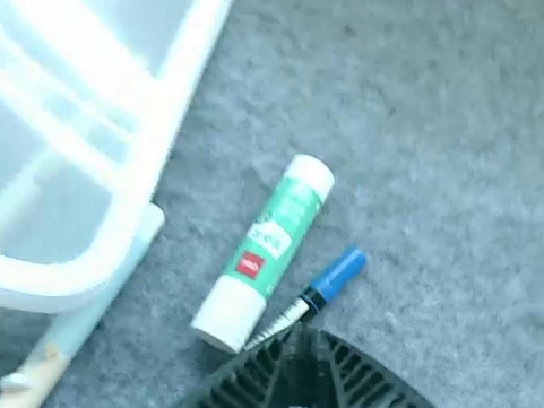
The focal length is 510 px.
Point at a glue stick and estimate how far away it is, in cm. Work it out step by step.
Pixel: (266, 252)
Endpoints: (212, 344), (315, 158)
Apparent span = sqrt((315 - 212)^2 + (344 - 158)^2) = 213 px
Real span ≈ 8.2 cm
Depth = focal length * real span / apparent span = 510 * 8.2 / 213 = 19.6 cm
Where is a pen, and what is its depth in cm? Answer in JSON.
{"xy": [329, 280], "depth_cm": 19.3}
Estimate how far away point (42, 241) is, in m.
0.189
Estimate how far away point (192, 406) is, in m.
0.095
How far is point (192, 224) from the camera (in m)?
0.201
